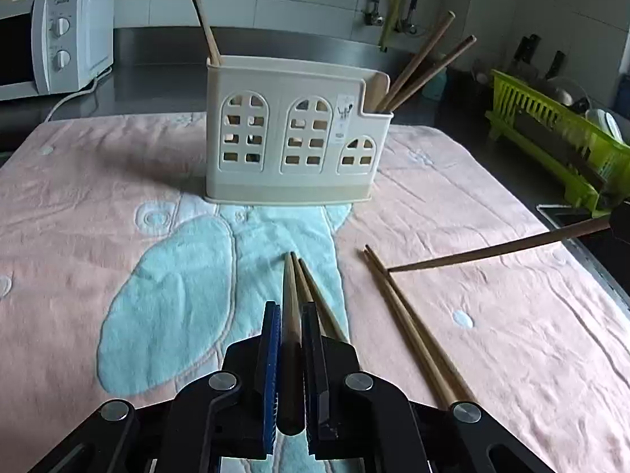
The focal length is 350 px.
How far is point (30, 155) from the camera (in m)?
0.392
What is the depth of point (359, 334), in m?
0.254
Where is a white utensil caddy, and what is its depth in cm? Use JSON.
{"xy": [290, 136], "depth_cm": 33.3}
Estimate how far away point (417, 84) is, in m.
0.325
